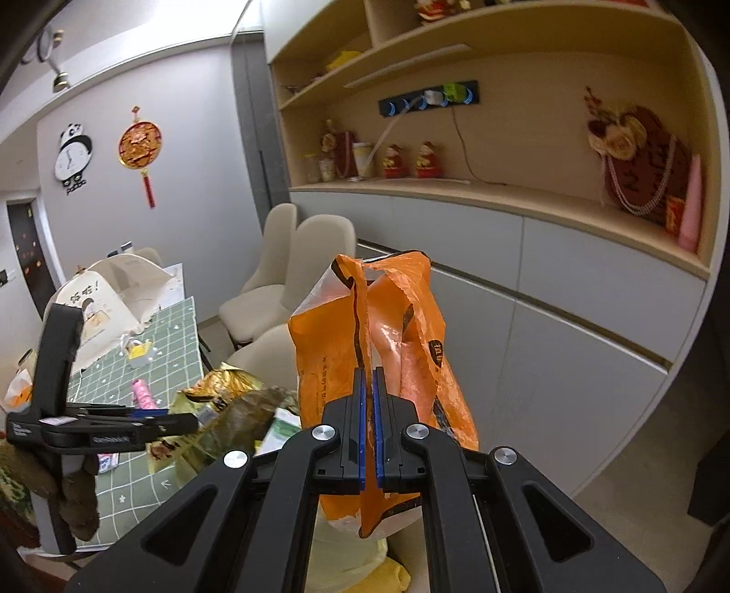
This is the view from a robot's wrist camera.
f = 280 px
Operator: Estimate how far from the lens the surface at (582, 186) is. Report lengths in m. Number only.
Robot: 0.542
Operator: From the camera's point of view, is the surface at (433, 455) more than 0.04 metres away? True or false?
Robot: true
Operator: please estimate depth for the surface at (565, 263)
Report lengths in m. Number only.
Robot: 0.450
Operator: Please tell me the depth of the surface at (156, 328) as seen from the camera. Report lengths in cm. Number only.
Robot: 65.3
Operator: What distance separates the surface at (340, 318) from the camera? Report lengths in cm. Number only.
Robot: 13.3
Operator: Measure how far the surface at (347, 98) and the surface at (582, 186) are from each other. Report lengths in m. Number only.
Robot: 1.135
